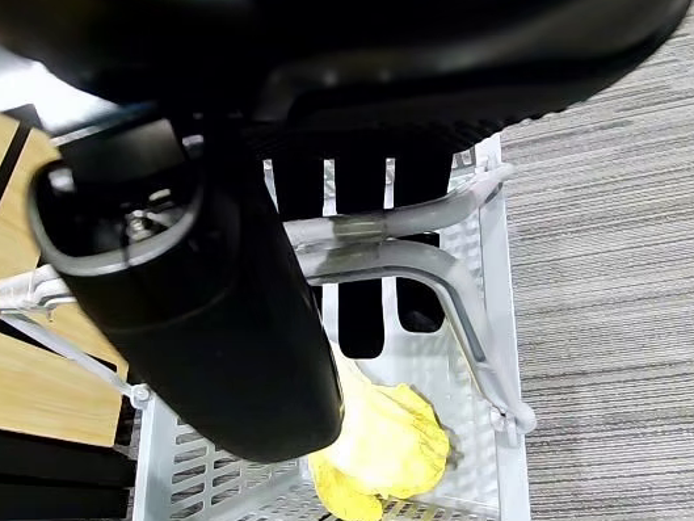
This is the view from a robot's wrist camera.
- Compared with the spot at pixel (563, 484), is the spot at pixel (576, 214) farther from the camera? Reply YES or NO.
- YES
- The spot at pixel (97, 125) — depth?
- 5.3 cm from the camera.
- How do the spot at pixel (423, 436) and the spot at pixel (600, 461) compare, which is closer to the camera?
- It looks like the spot at pixel (423, 436) is nearer.
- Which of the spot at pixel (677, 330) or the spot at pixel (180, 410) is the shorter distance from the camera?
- The spot at pixel (180, 410) is closest.
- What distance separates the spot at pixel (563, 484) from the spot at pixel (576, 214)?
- 43.3 cm
